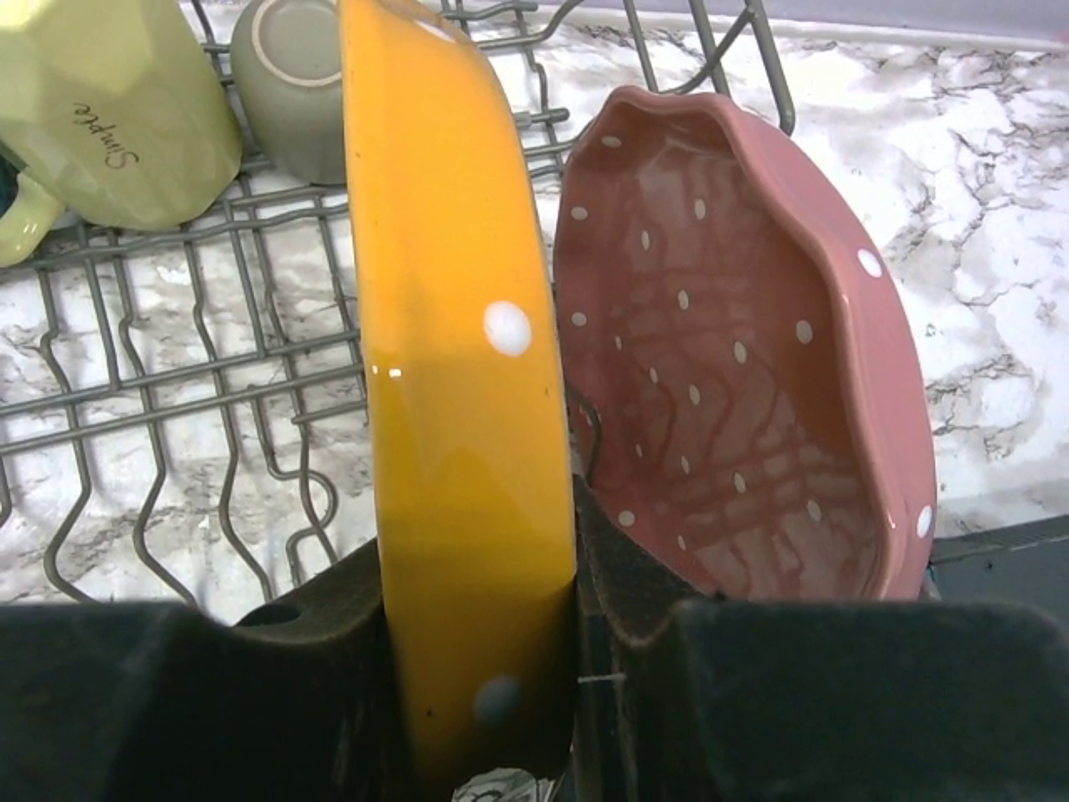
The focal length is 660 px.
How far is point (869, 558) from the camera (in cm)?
13.2
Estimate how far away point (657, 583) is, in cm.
8.5
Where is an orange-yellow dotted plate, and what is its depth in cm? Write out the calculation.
Location: (465, 400)
Edge pixels: (369, 396), (559, 380)
Apparent size = √((559 - 369)² + (396 - 380)²) = 191 px
True size ≈ 2.3 cm
Distance = focal length × true size / apparent size = 660 × 2.3 / 191 = 7.9 cm
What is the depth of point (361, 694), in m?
0.064
